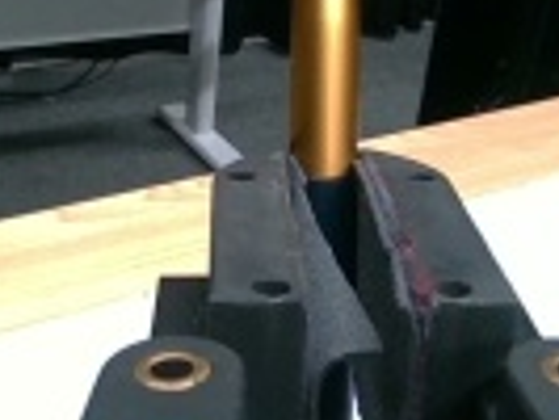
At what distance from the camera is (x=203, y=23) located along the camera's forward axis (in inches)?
68.05

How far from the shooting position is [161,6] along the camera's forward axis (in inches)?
68.38

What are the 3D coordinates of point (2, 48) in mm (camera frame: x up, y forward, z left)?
(294, 1617, 504)

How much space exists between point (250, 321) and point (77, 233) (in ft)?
1.12

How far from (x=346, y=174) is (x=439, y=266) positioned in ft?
0.10

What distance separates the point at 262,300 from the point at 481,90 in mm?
1538

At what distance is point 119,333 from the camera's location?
0.33 meters

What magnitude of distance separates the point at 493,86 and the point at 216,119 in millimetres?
678

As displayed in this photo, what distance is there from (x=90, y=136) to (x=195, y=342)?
1833 mm

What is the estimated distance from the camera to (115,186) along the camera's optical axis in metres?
1.71

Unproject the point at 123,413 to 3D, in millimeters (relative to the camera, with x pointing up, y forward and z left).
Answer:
(-15, 67, 12)

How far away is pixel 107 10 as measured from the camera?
1682mm

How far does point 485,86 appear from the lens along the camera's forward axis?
5.094ft

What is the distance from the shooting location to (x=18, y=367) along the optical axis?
304mm

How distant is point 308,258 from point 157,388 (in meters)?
0.03

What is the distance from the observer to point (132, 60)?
2209 millimetres

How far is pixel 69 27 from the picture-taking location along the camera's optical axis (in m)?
1.66

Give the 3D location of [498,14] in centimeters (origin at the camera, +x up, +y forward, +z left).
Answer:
(31.8, 149.3, -35.3)
